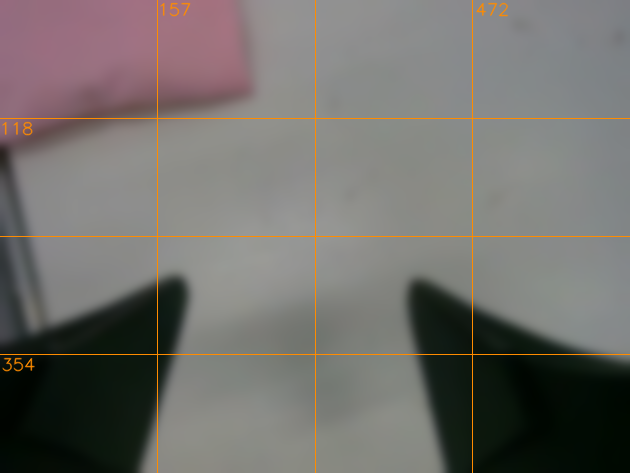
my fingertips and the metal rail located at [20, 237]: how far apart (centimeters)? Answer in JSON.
{"result_cm": 30.5}
